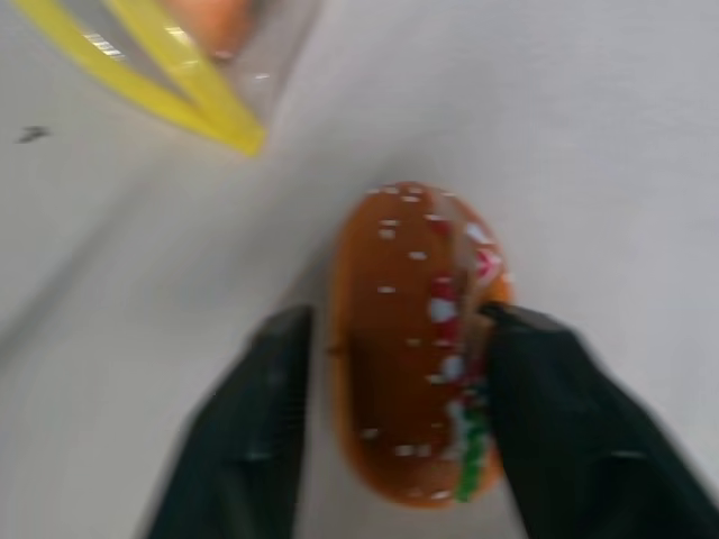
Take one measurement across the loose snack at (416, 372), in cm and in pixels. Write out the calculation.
Actual size ≈ 7.2 cm
Edges: (410, 506), (425, 184)
Size in pixels = √((425 − 410)² + (506 − 184)²) = 322 px
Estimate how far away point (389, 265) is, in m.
0.097
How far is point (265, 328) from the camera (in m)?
0.084
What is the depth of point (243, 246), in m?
0.132
